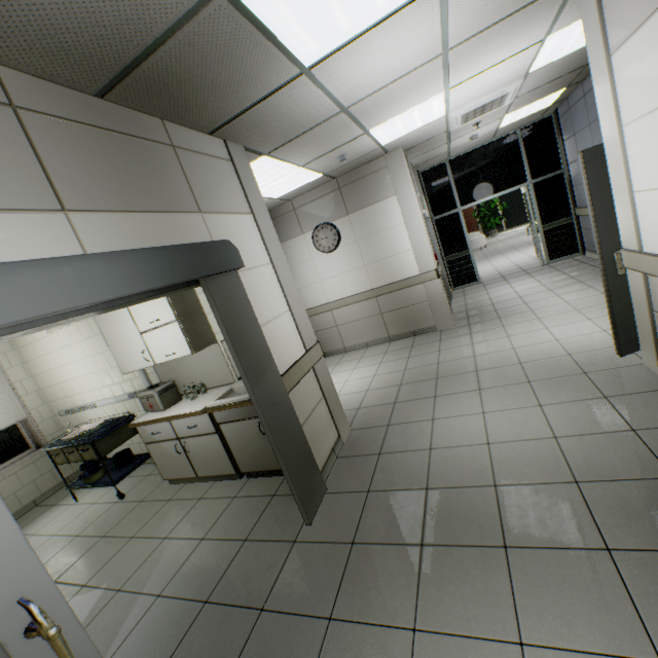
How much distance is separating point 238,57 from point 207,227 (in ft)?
3.63

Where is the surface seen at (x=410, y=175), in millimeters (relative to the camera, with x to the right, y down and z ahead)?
(1577, -2966, 6348)

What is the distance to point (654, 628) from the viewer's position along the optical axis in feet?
4.64

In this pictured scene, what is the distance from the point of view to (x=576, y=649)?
144 cm

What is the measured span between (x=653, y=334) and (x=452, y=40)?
9.97ft

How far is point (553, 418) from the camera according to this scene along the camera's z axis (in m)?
2.87

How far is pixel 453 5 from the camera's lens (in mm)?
2320

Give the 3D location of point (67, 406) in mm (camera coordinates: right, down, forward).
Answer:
(-4284, 1271, 5387)

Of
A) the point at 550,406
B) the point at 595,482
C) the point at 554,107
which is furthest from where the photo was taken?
the point at 554,107

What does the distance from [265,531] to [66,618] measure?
176cm

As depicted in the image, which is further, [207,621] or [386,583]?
[207,621]

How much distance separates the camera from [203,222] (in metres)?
2.53

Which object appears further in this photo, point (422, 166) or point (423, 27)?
point (422, 166)

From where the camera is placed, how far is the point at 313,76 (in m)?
2.57

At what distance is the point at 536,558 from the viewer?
1.84 m

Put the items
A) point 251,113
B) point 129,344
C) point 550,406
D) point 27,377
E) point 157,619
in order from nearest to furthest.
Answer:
point 157,619, point 251,113, point 550,406, point 129,344, point 27,377

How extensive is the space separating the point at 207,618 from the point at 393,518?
1.42m

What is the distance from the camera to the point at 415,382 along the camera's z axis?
14.7 ft

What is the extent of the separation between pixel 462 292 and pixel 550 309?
11.0 feet

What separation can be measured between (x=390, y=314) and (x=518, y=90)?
397 cm

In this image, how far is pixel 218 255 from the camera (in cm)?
240

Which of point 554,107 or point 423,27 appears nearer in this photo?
point 423,27

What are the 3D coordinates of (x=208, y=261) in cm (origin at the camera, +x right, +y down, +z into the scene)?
(-84, -47, 229)
